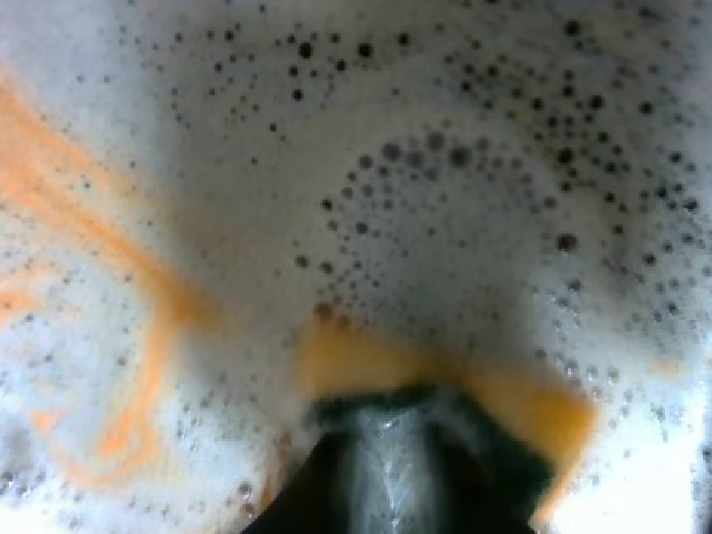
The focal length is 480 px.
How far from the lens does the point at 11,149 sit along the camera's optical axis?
0.277ft

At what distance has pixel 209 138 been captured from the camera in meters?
0.08

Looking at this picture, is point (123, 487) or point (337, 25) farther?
point (123, 487)

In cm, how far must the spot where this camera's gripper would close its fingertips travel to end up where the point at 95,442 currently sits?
5.9

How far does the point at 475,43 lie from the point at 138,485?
0.10 m

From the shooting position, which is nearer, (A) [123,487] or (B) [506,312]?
(B) [506,312]

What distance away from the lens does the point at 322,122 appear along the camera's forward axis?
0.07 metres

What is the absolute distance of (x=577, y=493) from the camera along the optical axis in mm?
88

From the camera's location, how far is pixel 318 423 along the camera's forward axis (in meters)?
0.09

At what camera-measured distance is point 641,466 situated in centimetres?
8.7

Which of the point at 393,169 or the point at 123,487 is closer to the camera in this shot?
the point at 393,169

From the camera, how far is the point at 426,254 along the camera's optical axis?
0.08 meters

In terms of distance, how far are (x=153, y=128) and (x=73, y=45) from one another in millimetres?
16

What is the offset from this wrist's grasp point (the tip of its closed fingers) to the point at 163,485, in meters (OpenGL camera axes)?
(-0.045, -0.011, -0.006)

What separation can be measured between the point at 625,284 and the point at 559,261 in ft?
0.04

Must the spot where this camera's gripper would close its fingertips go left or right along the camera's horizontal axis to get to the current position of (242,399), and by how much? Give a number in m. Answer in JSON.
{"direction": "left", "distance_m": 0.028}

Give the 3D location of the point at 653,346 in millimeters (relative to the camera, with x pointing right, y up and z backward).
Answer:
(51, -14, -78)

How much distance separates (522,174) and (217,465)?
79 millimetres

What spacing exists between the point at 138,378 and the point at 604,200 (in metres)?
0.09

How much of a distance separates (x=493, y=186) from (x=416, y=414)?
0.138 ft

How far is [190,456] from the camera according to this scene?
0.319ft

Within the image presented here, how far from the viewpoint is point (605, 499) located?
8.9 cm

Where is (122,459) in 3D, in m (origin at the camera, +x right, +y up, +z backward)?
(-0.047, -0.039, -0.101)

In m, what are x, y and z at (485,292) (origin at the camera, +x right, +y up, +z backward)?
(0.022, -0.004, -0.079)
